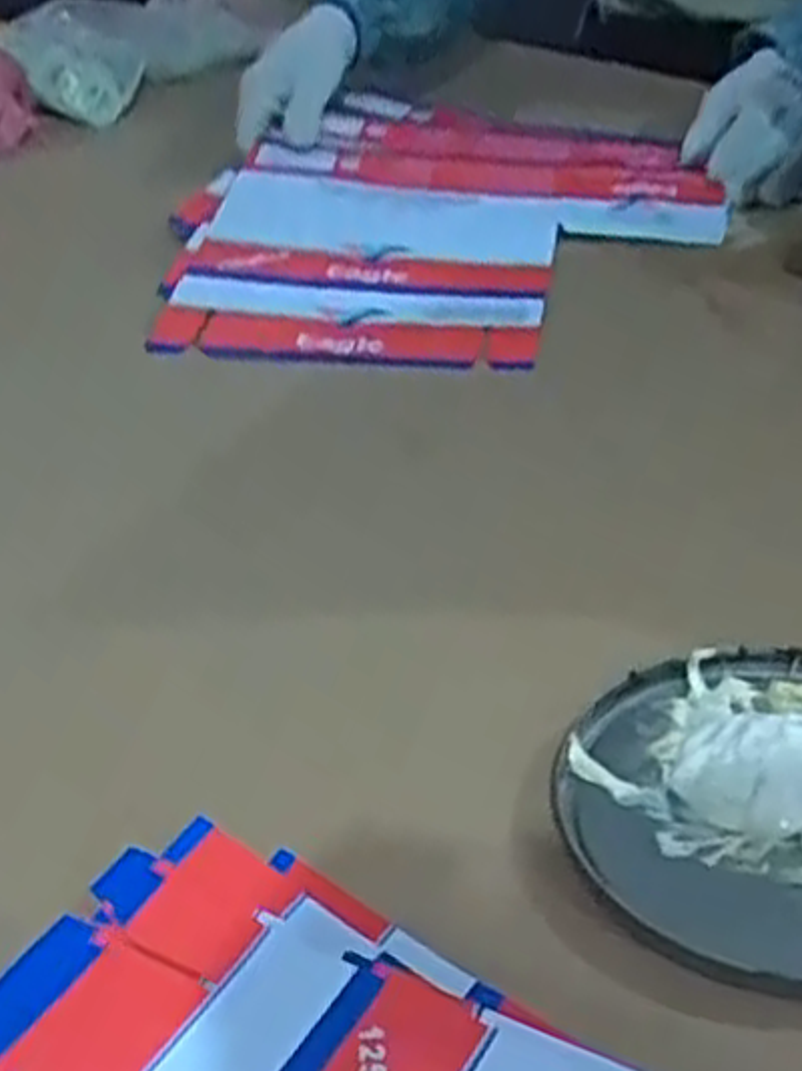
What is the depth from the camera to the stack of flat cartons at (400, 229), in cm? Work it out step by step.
Edge pixels: (174, 215), (720, 244)
Actual size across the view ≈ 36.0 cm
Size in pixels = √((720 − 174)² + (244 − 215)²) = 547 px
Focal length ≈ 1330 px
Distance = focal length × actual size ÷ size in pixels = 1330 × 36.0 ÷ 547 = 87.5 cm
